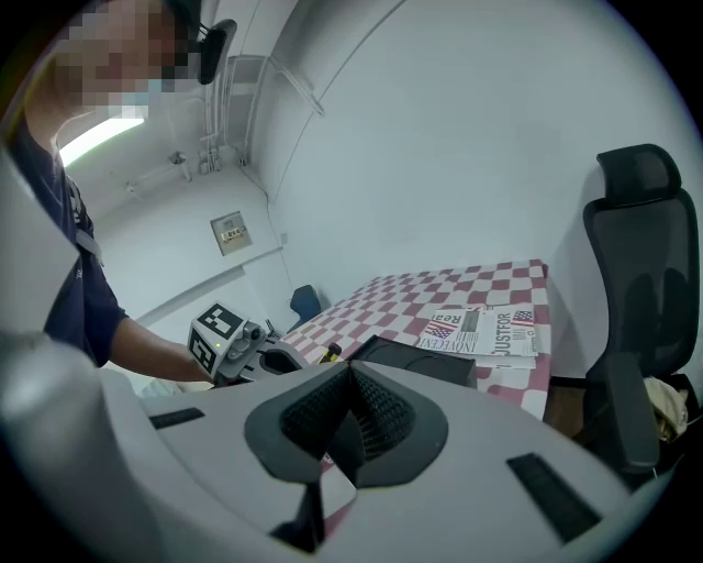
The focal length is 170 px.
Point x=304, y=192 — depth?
147.0 cm
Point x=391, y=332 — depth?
52.0 cm
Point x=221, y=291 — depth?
195.9 cm
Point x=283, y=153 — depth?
143.0 cm
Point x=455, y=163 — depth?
55.3 cm
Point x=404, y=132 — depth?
62.8 cm
